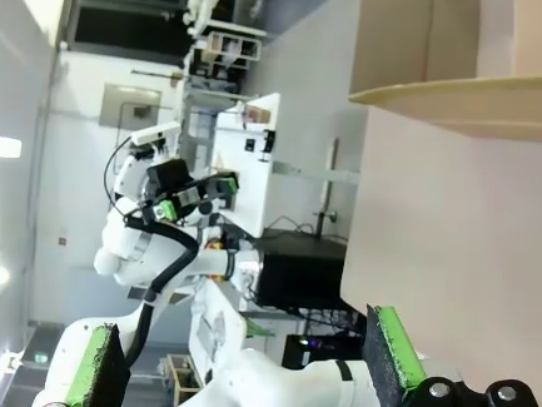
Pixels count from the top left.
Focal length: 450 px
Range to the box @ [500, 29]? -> 60.3 cm
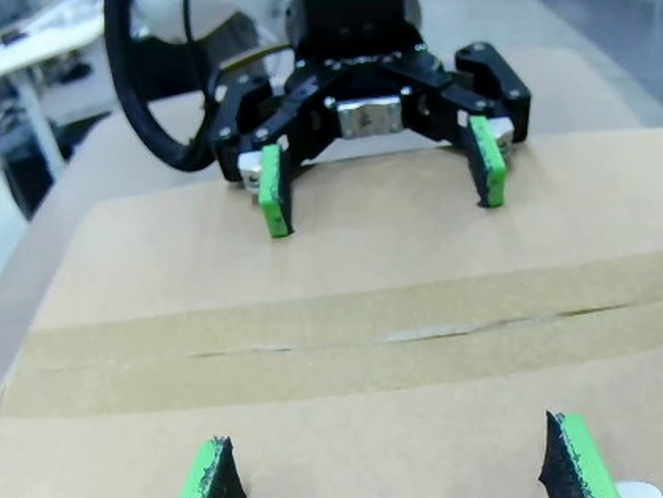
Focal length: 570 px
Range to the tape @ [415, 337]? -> 18.2 cm
